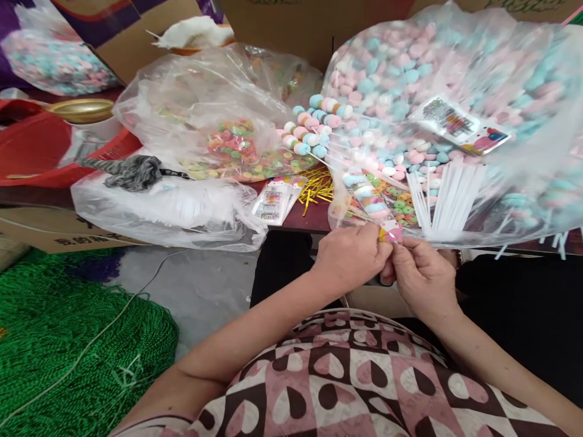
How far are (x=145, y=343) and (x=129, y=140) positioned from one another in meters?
0.955

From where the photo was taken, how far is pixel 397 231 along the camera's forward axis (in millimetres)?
210

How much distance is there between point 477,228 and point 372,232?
214mm

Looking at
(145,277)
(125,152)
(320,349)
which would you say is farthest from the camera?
(145,277)

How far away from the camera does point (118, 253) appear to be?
1137 millimetres

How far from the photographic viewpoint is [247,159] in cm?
37.8

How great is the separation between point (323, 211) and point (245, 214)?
0.140m

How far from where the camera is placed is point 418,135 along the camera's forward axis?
313mm

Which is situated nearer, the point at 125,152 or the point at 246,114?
the point at 246,114

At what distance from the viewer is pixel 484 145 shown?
273mm

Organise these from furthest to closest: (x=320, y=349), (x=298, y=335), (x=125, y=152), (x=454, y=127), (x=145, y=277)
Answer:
(x=145, y=277) > (x=125, y=152) > (x=454, y=127) > (x=298, y=335) > (x=320, y=349)

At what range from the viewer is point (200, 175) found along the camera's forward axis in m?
0.408

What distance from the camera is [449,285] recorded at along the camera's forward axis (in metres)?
0.184

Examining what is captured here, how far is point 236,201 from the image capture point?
1.236ft

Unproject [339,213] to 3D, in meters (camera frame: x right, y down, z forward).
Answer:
(0.080, -0.011, 0.305)

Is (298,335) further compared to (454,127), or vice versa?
(454,127)

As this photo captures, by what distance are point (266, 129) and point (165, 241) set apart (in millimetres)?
305

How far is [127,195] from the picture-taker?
356 millimetres

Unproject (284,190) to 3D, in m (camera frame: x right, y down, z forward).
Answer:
(-0.012, -0.073, 0.379)

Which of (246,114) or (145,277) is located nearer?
(246,114)

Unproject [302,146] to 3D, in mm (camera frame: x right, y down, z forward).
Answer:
(20, -176, 350)

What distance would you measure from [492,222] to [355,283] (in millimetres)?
271

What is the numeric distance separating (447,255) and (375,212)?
0.569 meters
